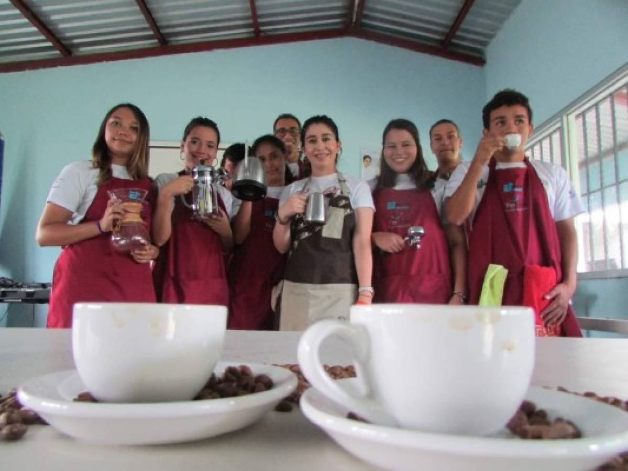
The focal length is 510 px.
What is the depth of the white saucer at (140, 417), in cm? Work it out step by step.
Endpoints: (17, 397), (296, 386)
True size ≈ 16.8 cm
Size in pixels = √((296 - 17)² + (397 - 386)²) = 279 px
Depth = focal length × true size / size in pixels = 510 × 16.8 / 279 = 30.7 cm
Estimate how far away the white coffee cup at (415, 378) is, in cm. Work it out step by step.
Endpoints: (296, 357), (535, 363)
True size ≈ 14.3 cm
Size in pixels = √((535 - 296)² + (363 - 357)²) = 239 px
Depth = focal length × true size / size in pixels = 510 × 14.3 / 239 = 30.5 cm
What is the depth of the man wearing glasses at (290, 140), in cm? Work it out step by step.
Endpoints: (285, 113), (294, 179)
True size ≈ 27.8 cm
Size in pixels = √((294 - 285)² + (179 - 113)²) = 67 px
Depth = focal length × true size / size in pixels = 510 × 27.8 / 67 = 211.6 cm
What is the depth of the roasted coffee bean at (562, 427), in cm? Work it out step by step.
Endpoints: (548, 432), (580, 431)
True size ≈ 1.8 cm
Size in pixels = √((580 - 548)² + (432 - 431)²) = 32 px
Depth = focal length × true size / size in pixels = 510 × 1.8 / 32 = 28.7 cm
